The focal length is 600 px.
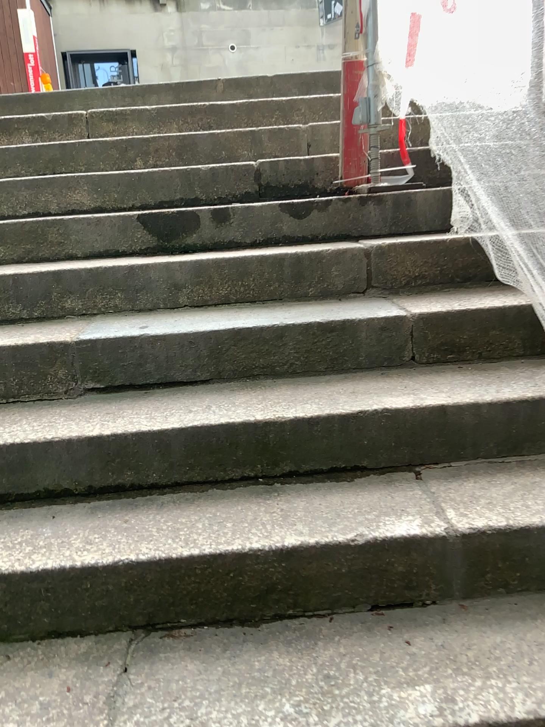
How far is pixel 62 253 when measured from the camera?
2.35m

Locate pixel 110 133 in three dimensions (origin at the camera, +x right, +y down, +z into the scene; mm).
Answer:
(-820, -1134, 3074)

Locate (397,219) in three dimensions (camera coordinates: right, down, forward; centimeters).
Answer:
(52, -56, 246)

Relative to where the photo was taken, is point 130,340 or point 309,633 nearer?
point 309,633

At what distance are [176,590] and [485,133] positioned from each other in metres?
1.48

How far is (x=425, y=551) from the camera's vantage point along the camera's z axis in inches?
51.3

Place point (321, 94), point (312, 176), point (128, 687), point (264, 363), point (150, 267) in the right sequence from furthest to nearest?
point (321, 94)
point (312, 176)
point (150, 267)
point (264, 363)
point (128, 687)

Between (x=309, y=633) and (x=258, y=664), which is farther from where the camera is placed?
(x=309, y=633)

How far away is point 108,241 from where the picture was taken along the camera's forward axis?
7.82 ft

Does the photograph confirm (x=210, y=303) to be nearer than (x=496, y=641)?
No

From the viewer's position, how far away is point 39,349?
1.82 meters

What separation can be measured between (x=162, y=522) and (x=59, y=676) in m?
0.36

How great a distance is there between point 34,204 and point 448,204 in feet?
5.73

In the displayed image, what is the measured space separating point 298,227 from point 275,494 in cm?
127

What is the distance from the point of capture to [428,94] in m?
2.00

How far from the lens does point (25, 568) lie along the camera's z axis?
4.22 feet

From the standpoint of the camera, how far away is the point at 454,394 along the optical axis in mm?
1603

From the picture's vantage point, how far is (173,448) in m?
1.56

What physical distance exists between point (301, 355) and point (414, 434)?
1.45ft

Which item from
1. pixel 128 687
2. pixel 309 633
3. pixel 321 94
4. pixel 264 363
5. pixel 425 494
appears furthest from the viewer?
pixel 321 94

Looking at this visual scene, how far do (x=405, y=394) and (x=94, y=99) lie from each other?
2.63 metres

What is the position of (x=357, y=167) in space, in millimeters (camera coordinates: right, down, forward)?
(368, -801, 2566)

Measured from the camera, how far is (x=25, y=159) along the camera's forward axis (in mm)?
2834
